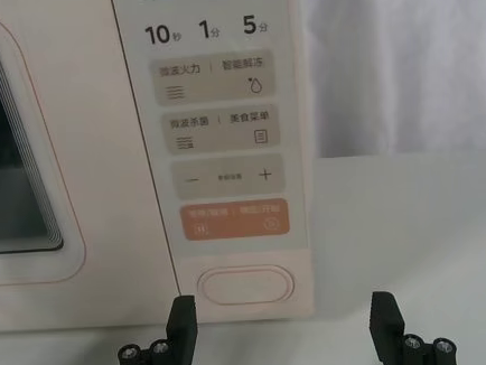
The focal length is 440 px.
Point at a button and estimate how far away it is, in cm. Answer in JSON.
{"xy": [242, 286], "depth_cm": 26.3}
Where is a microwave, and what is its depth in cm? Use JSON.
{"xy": [108, 160], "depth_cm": 23.2}
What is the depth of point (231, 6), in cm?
19.6
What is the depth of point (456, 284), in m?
0.307
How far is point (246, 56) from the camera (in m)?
0.205
